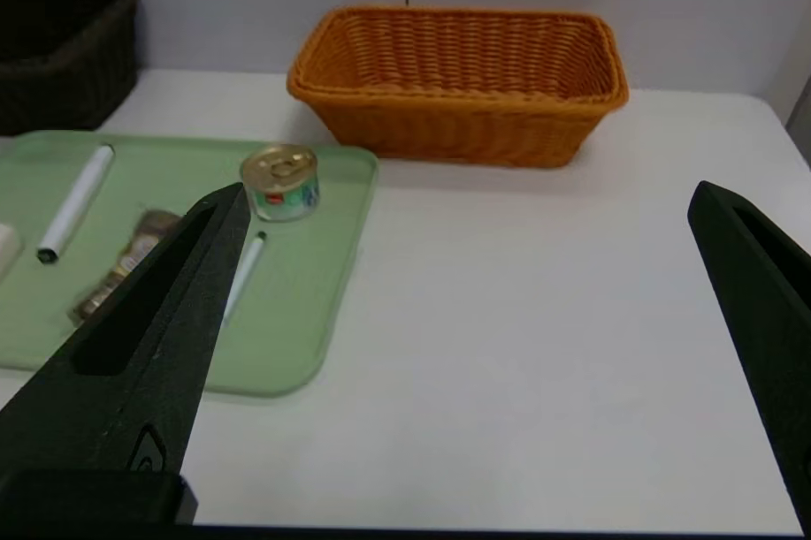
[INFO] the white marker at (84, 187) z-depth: 19.7 in
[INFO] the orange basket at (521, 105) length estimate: 11.2 in
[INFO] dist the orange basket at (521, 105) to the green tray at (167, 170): 12.9 in
